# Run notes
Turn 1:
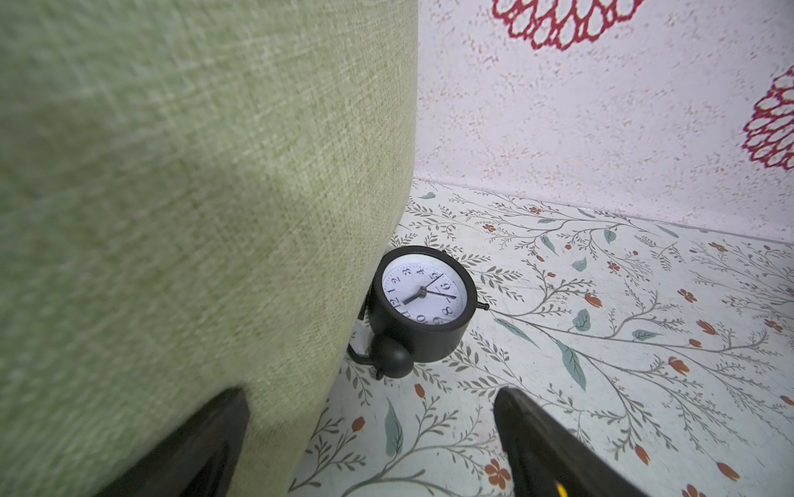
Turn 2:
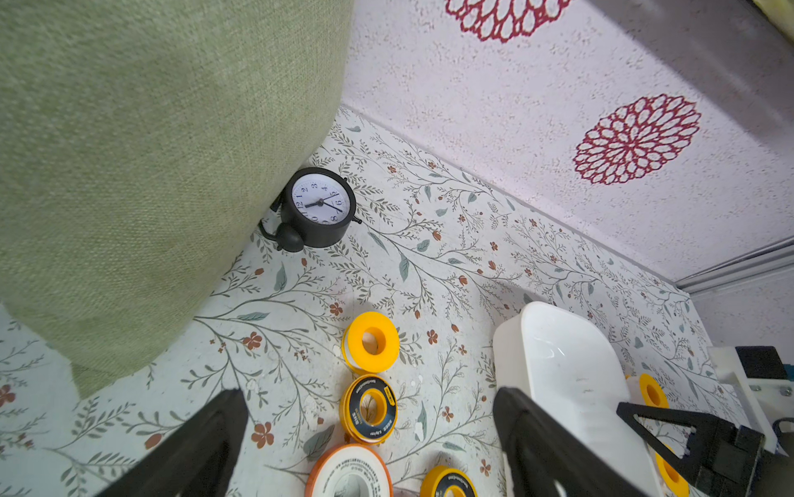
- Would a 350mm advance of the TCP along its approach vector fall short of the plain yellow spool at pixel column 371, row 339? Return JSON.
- {"answer": false}
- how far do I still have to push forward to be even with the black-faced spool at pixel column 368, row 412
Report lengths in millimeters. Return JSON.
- {"answer_mm": 116}
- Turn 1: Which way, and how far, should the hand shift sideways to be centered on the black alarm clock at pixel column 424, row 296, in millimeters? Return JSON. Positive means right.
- {"right_mm": 38}
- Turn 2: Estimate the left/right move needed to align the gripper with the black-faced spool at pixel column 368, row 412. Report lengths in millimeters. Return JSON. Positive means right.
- {"right_mm": -9}
